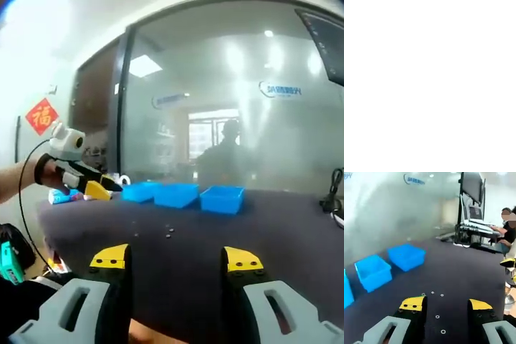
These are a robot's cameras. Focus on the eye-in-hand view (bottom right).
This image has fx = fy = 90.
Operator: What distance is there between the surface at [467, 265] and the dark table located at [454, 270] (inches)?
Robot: 2.9in
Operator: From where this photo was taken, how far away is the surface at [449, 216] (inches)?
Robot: 44.7in
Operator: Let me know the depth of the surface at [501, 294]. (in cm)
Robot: 21.1cm
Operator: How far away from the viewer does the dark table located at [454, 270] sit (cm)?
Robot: 36.0cm
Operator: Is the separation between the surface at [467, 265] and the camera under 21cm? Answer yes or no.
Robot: No
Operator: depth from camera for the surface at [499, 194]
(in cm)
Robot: 200.5cm
